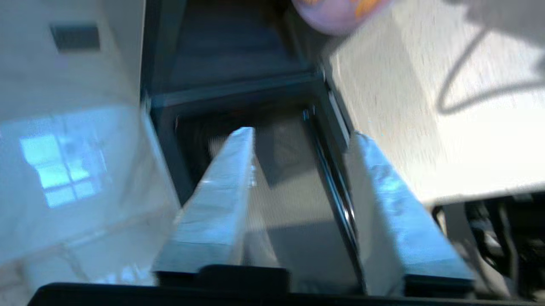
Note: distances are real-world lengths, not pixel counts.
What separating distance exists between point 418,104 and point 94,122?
101.7cm

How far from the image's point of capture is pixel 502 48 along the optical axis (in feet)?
0.838

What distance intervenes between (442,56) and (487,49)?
0.133ft

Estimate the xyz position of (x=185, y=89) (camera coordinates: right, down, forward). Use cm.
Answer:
(-10.4, -7.7, 32.6)

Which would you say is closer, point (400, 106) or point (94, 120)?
point (400, 106)

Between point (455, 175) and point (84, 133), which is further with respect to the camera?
point (84, 133)

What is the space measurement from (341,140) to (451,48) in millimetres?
185

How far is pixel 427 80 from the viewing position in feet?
1.032

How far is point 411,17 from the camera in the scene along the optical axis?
308mm

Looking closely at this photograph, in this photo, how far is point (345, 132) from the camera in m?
0.424

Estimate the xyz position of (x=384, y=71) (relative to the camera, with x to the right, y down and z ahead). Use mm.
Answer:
(144, -107, 352)

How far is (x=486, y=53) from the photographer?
0.266m

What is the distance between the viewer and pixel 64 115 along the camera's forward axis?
89.2 centimetres

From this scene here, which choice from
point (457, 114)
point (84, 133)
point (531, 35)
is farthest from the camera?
point (84, 133)

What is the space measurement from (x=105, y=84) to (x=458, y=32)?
90.4 cm

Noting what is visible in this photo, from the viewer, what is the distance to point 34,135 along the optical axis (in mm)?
871

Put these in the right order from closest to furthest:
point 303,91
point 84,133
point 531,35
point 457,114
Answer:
1. point 531,35
2. point 457,114
3. point 303,91
4. point 84,133

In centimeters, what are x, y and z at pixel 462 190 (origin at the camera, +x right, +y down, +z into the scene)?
(22.3, 4.3, 31.9)

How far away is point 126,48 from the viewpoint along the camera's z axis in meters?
0.723

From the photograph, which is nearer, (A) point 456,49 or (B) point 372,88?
(A) point 456,49

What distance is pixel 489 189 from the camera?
0.296 meters

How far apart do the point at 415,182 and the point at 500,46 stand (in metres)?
0.178

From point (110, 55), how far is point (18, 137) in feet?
1.408
